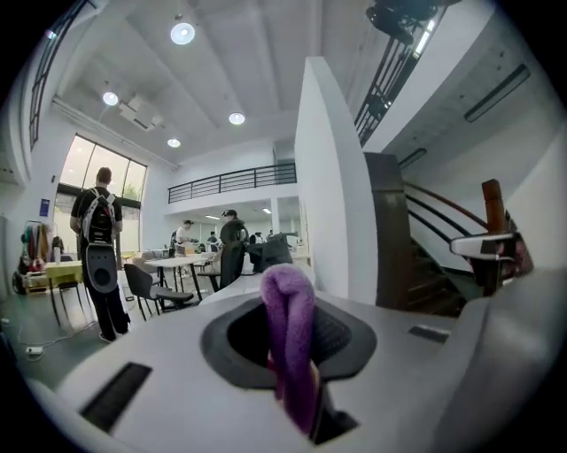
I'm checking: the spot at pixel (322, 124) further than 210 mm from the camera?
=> Yes
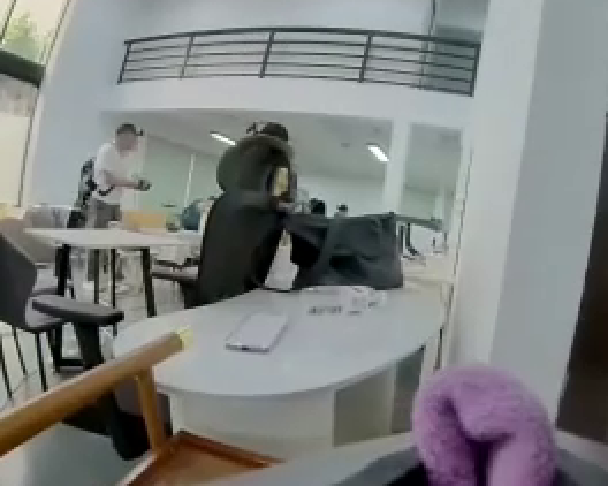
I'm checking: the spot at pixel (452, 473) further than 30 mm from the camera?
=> Yes
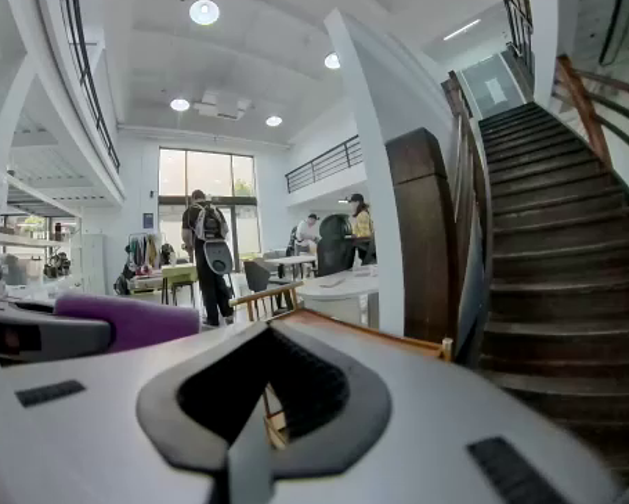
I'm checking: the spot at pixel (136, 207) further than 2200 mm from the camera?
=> Yes
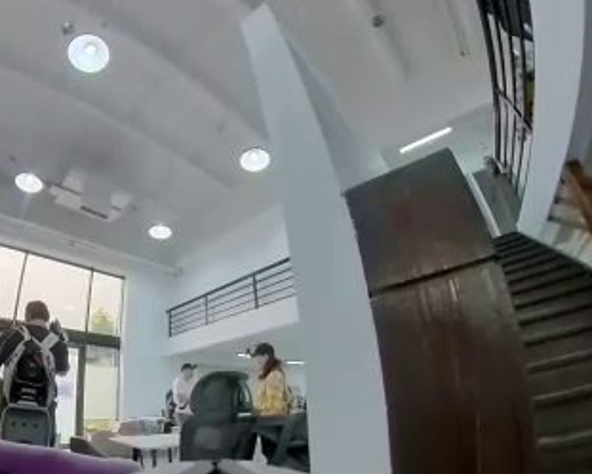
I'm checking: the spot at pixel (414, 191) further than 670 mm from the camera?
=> No
